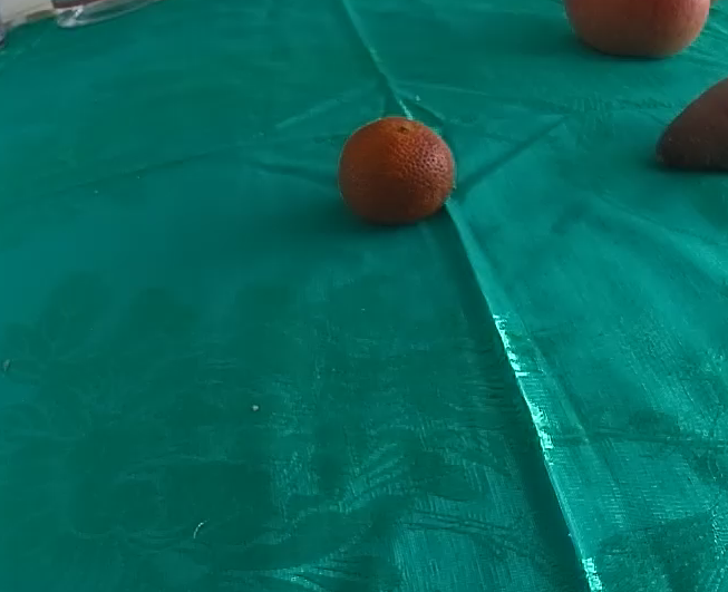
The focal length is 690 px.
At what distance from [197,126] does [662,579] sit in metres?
0.229

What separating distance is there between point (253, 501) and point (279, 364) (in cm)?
3.8

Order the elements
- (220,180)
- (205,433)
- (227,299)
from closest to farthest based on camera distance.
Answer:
(205,433), (227,299), (220,180)

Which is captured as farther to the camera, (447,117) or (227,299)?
(447,117)

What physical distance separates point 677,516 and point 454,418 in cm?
5.1

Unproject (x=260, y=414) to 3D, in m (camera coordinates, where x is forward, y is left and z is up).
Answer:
(0.149, 0.023, -0.025)

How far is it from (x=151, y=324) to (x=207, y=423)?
0.041 metres

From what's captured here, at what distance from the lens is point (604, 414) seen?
0.461ft

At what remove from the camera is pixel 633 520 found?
0.120 meters

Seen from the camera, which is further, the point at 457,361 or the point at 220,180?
the point at 220,180

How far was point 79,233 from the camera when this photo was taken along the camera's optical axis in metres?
0.215

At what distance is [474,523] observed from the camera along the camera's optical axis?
123 mm

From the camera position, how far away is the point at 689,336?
0.157 m

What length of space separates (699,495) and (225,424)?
102mm

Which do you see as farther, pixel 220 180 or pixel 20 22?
pixel 20 22

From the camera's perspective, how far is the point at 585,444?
13.5cm

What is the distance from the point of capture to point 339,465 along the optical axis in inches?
5.39

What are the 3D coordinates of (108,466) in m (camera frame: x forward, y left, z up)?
(0.142, 0.057, -0.035)

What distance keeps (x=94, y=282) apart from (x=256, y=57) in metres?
0.166

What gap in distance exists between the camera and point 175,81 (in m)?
0.306

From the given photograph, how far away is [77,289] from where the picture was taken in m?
0.192

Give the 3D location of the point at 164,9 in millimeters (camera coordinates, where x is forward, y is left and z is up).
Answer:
(418, 133, 194)

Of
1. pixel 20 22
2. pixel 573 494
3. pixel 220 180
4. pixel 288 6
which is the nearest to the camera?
pixel 573 494
